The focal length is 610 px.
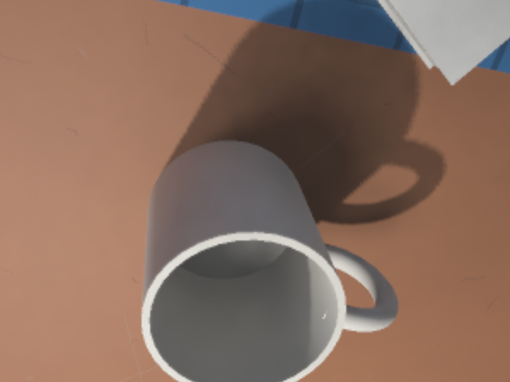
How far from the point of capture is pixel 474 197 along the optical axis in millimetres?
318

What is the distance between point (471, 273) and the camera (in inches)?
13.36

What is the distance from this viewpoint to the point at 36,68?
264 mm

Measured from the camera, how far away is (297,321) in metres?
0.265

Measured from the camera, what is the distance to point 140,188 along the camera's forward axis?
29.3cm
